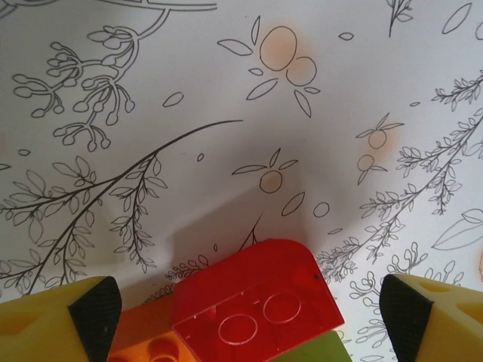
Q: Which way — left or right — should the gripper slide to line up with the orange lego near (145,349)?
A: left
Q: Toward the orange lego near (145,349): must the red lego near (256,296) shift left or right in the frame?
A: left
Q: Considering only down and up in the image, which one backs the gripper off from the orange lego near (145,349)?
A: up
